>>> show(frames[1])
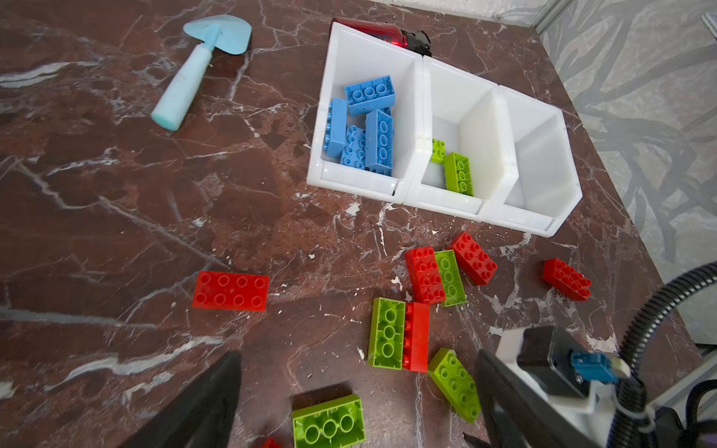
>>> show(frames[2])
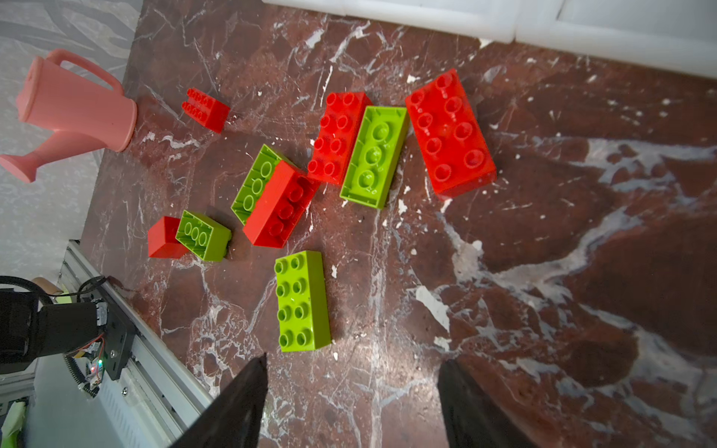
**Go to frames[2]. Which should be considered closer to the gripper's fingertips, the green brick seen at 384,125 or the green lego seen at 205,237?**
The green brick.

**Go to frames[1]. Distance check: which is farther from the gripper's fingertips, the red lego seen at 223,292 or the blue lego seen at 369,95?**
The blue lego.

